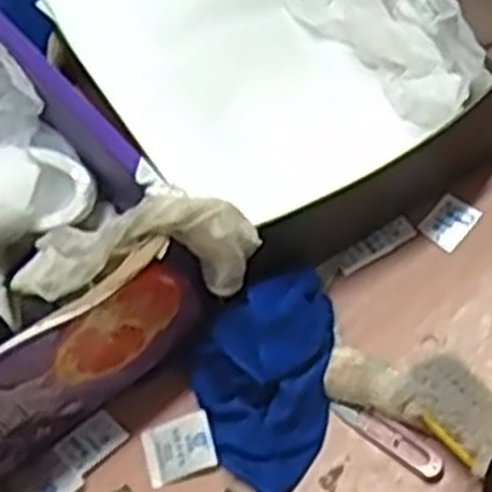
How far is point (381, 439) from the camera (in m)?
0.68
